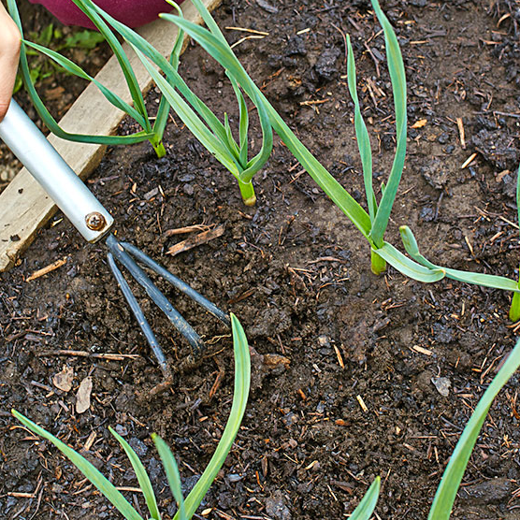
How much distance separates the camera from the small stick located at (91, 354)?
69.2 centimetres
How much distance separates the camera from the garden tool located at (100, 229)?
64.7 centimetres
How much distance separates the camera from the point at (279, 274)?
70.3 centimetres
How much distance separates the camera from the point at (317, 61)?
77.1 centimetres
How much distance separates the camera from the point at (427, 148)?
73.8 centimetres
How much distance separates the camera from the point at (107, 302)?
70.0 centimetres
